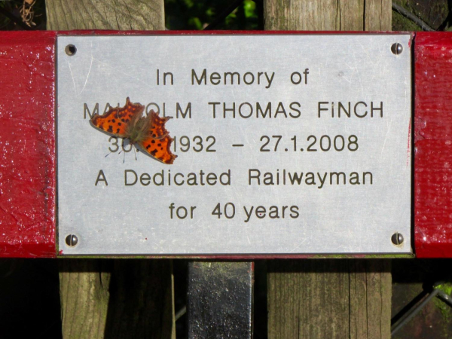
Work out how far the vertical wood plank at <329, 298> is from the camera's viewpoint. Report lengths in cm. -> 34.9
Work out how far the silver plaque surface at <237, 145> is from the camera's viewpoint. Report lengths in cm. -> 32.5
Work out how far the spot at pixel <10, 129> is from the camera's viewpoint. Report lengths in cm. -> 33.2
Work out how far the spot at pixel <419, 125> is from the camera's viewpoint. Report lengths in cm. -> 32.5
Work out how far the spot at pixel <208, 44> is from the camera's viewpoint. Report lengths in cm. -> 32.6
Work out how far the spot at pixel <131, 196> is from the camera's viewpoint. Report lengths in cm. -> 32.8
